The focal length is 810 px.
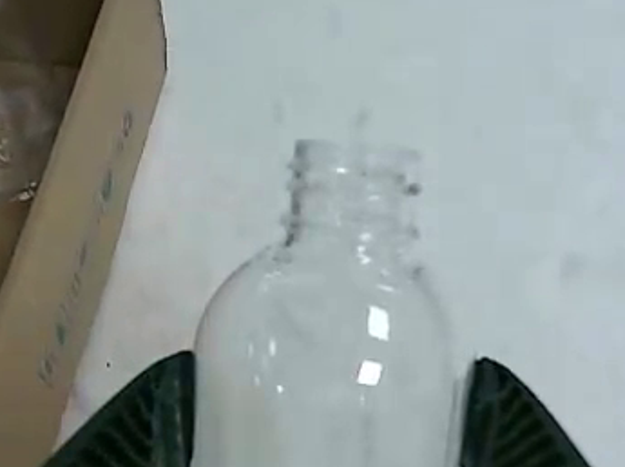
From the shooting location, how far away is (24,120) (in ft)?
0.925

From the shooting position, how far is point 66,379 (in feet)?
0.735

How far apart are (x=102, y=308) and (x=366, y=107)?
0.383ft

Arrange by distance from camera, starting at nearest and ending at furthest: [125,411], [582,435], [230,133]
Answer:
[125,411] < [582,435] < [230,133]

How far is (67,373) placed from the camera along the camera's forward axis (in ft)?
0.739

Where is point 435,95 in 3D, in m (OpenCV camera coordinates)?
(0.045, -0.050, 0.299)

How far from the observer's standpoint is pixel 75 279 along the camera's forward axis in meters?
0.225

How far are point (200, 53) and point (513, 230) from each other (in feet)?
0.433

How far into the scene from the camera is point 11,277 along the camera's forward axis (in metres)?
0.193

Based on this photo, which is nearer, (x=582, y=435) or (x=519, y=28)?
(x=582, y=435)

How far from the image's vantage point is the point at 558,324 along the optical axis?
24.7 cm

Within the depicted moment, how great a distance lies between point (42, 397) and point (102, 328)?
3.8 cm

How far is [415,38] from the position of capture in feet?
1.031

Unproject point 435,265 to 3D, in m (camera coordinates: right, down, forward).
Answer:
(0.039, 0.010, 0.259)

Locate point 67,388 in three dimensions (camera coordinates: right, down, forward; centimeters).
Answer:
(-6.8, 4.3, 22.6)

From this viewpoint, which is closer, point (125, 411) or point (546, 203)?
point (125, 411)

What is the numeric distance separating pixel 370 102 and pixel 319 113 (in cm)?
1.9

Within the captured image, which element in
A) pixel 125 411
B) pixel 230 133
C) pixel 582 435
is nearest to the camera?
pixel 125 411

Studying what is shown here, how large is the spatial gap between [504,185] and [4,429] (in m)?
0.173

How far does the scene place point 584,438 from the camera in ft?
0.743

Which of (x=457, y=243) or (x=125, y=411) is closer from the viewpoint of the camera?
(x=125, y=411)

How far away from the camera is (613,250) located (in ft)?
0.860

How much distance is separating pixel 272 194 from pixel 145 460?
0.169 metres
